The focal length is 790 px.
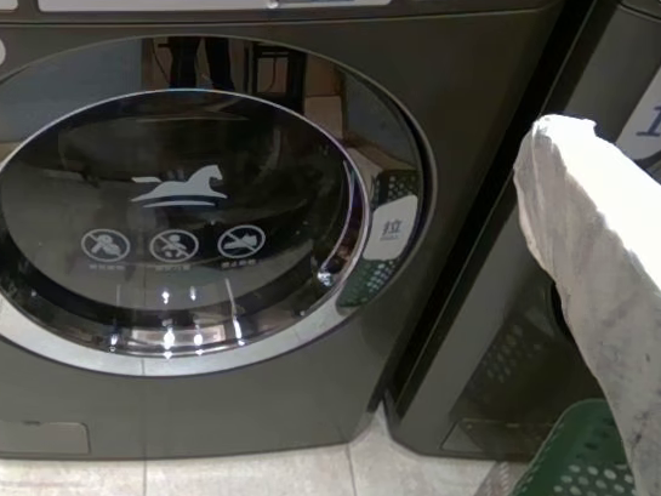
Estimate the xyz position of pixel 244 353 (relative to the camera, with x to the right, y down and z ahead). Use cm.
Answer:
(-11.0, 13.2, 102.1)

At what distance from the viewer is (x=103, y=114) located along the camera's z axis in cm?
69.3

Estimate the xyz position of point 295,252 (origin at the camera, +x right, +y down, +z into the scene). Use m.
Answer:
(-0.041, 0.005, 0.909)

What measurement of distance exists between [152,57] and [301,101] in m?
0.146

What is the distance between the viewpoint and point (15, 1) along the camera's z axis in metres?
0.566

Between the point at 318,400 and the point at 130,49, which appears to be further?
the point at 318,400

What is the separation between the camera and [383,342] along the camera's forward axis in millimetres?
1097

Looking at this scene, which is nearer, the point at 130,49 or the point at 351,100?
the point at 130,49

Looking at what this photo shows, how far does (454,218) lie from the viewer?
0.927 meters

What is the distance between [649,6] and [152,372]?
677 millimetres

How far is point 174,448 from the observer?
121.7 centimetres

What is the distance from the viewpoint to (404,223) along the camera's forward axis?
892 mm

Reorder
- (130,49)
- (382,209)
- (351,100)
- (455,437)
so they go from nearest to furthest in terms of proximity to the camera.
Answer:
(130,49) < (351,100) < (382,209) < (455,437)

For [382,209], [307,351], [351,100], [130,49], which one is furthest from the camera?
[307,351]

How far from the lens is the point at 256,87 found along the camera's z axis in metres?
0.701

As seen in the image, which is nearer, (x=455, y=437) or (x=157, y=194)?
(x=157, y=194)

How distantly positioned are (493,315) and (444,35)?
45.6cm

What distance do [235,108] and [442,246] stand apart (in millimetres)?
341

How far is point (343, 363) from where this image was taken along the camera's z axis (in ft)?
3.647

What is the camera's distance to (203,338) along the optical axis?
99.9 cm

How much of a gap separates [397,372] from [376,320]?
283mm

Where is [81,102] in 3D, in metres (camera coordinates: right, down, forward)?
(-0.216, -0.128, 0.673)

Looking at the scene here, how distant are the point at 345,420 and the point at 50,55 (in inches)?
31.40
